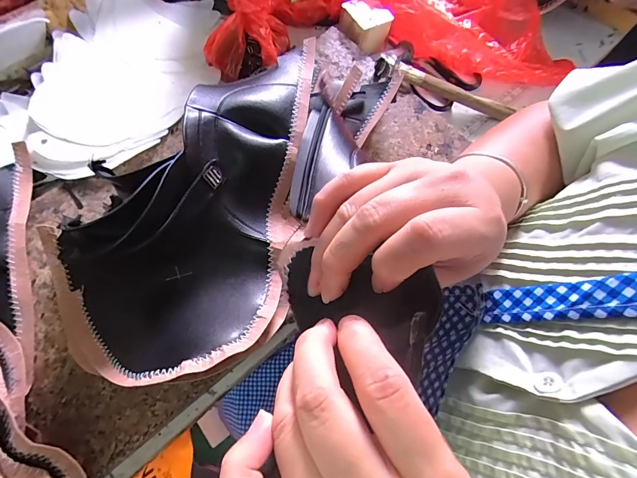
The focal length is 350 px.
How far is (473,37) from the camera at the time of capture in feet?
1.738

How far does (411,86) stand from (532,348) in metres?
0.406

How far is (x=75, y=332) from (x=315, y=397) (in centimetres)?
32.7

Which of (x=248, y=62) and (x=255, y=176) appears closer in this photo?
(x=255, y=176)

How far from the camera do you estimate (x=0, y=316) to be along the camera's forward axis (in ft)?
1.152

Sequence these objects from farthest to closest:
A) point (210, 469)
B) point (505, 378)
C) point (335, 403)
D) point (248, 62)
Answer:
point (210, 469) → point (248, 62) → point (505, 378) → point (335, 403)

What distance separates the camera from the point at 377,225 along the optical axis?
5.86 inches

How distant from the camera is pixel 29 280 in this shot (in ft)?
1.215

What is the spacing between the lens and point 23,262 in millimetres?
372

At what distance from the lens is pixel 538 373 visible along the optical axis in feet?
0.590

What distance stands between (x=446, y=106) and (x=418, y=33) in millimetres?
121

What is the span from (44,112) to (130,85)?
11.2cm

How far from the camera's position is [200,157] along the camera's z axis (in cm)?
34.5

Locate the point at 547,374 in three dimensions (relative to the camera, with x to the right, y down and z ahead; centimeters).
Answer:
(11.6, 6.9, 17.6)

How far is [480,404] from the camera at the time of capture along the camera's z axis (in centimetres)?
18.8

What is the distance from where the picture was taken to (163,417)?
1.088ft

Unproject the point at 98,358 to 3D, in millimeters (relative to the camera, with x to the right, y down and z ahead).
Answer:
(-198, 108, 312)

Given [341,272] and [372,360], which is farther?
[341,272]

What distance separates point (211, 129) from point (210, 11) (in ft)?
1.028

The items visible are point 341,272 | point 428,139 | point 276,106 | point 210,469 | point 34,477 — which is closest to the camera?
point 341,272

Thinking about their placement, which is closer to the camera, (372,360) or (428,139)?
(372,360)

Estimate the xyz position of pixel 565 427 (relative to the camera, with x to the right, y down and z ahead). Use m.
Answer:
(0.112, 0.086, 0.158)

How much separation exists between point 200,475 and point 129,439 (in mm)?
686
